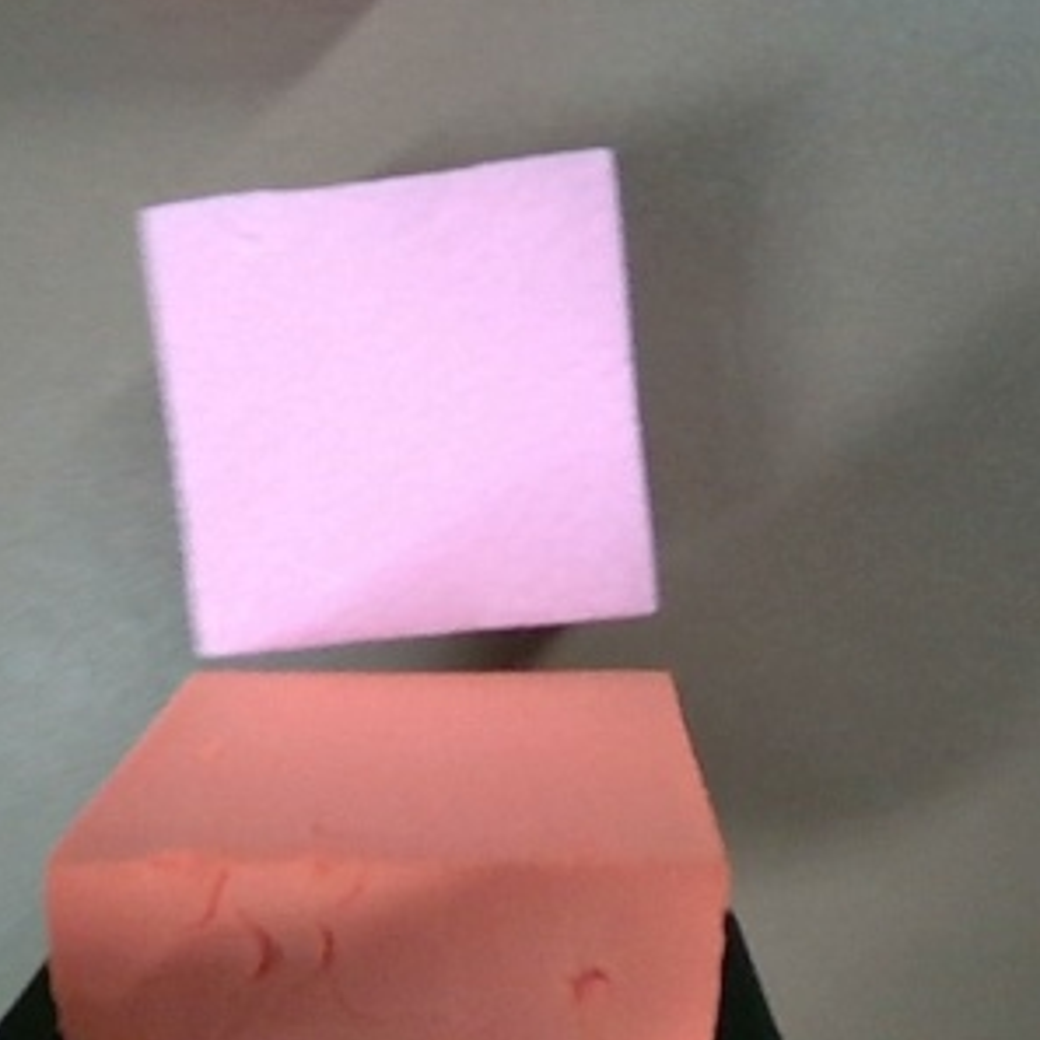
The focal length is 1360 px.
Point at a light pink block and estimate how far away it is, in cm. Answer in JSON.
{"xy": [393, 358], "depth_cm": 17.2}
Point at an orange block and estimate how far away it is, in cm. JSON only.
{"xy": [386, 929], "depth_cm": 12.3}
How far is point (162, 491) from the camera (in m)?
0.241
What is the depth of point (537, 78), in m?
0.227
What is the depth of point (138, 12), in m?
0.232
